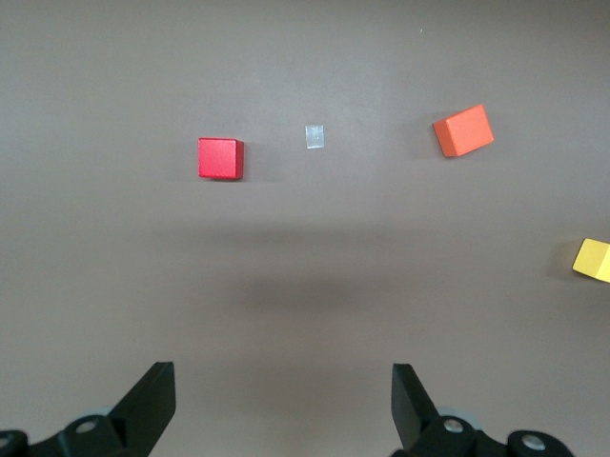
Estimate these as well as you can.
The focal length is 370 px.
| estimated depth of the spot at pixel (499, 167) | 51 centimetres |
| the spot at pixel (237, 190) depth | 52 centimetres |
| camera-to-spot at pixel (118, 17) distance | 47 centimetres |
